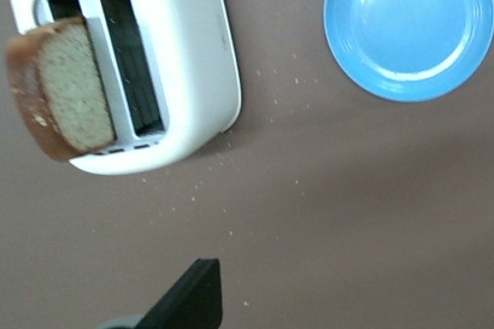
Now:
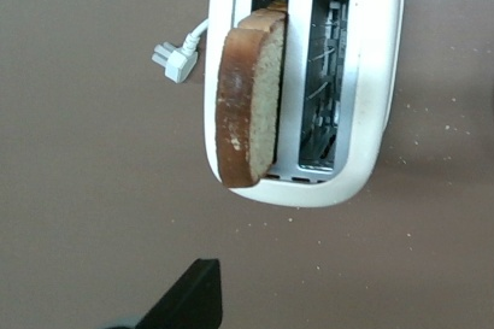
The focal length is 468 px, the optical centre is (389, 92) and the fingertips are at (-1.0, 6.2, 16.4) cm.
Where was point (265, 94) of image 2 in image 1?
[73, 82]
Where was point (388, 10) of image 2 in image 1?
out of view
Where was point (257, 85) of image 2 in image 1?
[50, 73]
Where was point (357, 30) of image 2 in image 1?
[142, 14]
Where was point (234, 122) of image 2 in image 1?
[32, 104]
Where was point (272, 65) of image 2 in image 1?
[76, 59]
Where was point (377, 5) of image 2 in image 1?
out of view
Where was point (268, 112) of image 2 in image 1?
[85, 97]
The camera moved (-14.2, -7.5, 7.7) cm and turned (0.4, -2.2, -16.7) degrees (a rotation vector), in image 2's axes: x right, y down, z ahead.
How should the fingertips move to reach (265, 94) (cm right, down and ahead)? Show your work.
Match in image 1: (73, 82)
Lens distortion: small
Corrected for the turn = (73, 82) rotated by (-0.4, 2.2, 16.7) degrees = (114, 0)
Disparity in x = 114 - 265 = -151 px
Pixels from centre = 114 - 389 = -275 px
Depth = (focal length * move right - pixels from centre * move ahead) / disparity = (468 * (-14.2) - (-275) * 7.7) / (-151) = (-6645.6 - (-2117.5)) / (-151) = -4528.1 / (-151) = 30.0 cm
Right of the camera = (x - centre x) * depth / focal length = (265 - 389) * 30.0 / 468 = -7.9 cm
Down from the camera = (y - centre y) * depth / focal length = (94 - 92) * 30.0 / 468 = 0.1 cm
Offset = (right, down, depth) - fingertips = (-7.9, 0.1, 30.0) - (-1.0, 6.2, 16.4) = (-6.9, -6.1, 13.6) cm
Would the fingertips close on that exact spot? no
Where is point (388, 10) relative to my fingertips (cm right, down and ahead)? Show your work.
Match in image 1: out of view, so can't triangulate
Estimated depth: about 32.1 cm
Right of the camera = (x - centre x) * depth / focal length = (388 - 389) * 32.1 / 468 = -0.1 cm
Down from the camera = (y - centre y) * depth / focal length = (10 - 92) * 32.1 / 468 = -5.6 cm
Offset = (right, down, depth) - fingertips = (-0.1, -5.6, 32.1) - (-1.0, 6.2, 16.4) = (0.9, -11.8, 15.7) cm
Would the fingertips close on that exact spot? no
